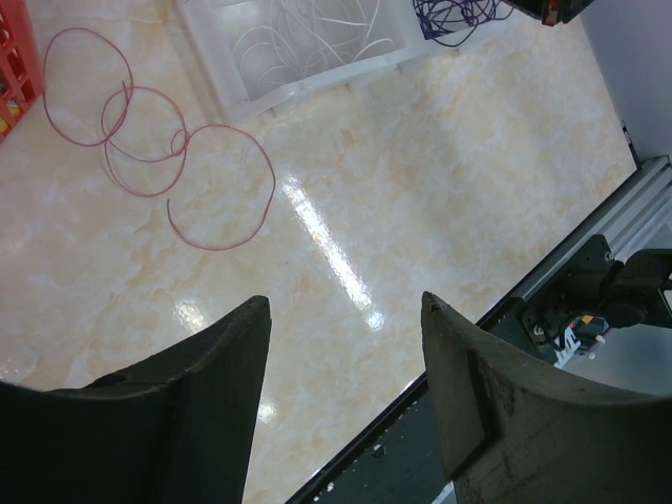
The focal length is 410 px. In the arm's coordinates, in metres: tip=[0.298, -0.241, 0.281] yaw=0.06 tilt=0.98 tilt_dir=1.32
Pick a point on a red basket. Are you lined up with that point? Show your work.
Red basket: at (22, 84)
Spot straight below the gripper: (232, 282)
Gap right in the picture ≈ -0.151 m
Gap up in the picture ≈ 0.138 m
Picture right, in the arm's axes = (cos(yaw), sin(yaw)) = (cos(0.06), sin(0.06)) = (0.998, 0.060)
Picture up, in the arm's axes = (-sin(yaw), cos(yaw)) = (-0.060, 0.998)
Move = gap right · picture right + gap up · picture up = -0.151 · (0.998, 0.060) + 0.138 · (-0.060, 0.998) = (-0.159, 0.129) m
Goal = tip + move = (0.298, -0.241) + (-0.159, 0.129) = (0.139, -0.112) m
Length of the move = √((-0.159)² + 0.129²) = 0.205 m
Lined up (within 0.02 m)? 0.205 ≥ 0.02, so no
